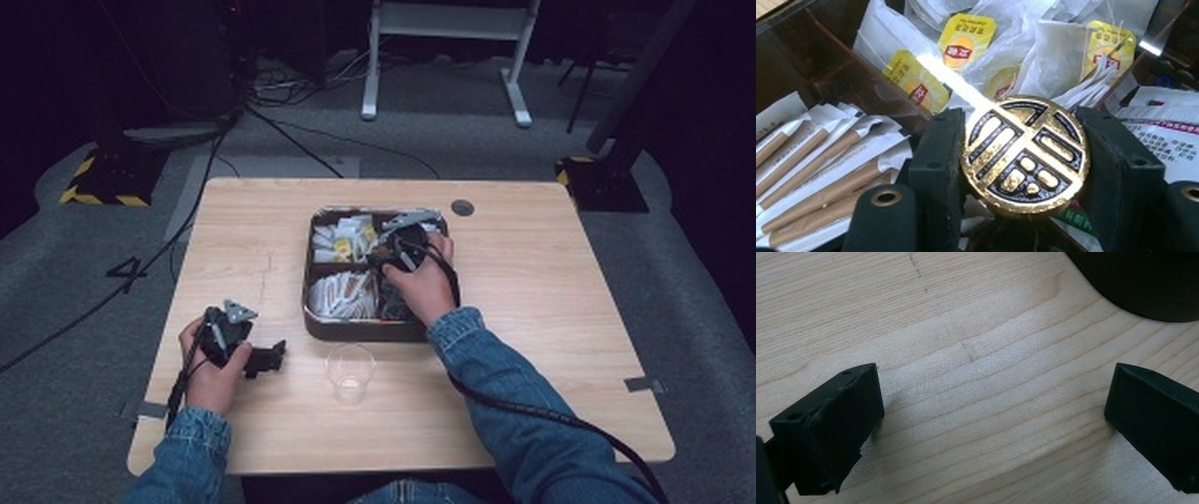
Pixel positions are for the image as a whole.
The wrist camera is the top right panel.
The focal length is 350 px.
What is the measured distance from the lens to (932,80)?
0.15m

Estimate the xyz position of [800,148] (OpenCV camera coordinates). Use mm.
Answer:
(-72, 9, 146)

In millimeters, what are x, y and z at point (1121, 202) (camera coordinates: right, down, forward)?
(30, 16, 72)

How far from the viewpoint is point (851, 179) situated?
0.432ft

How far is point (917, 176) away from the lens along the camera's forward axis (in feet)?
0.24

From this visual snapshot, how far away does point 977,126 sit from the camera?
0.10 m

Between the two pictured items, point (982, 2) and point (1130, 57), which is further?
point (982, 2)

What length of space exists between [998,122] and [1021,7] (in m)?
0.08

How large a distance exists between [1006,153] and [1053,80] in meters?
0.07

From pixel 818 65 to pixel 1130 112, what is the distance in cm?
15.5

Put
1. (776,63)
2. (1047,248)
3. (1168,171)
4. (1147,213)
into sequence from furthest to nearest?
(776,63), (1168,171), (1047,248), (1147,213)

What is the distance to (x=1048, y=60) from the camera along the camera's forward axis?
0.15 m

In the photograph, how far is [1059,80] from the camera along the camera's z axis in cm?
14.8

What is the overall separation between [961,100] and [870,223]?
0.08 metres

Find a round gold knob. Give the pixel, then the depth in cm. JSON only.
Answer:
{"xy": [1024, 156], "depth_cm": 8.9}

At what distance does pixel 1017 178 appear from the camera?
0.09m

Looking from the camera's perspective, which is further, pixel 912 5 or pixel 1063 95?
pixel 912 5

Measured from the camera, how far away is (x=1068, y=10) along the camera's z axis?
6.40 inches
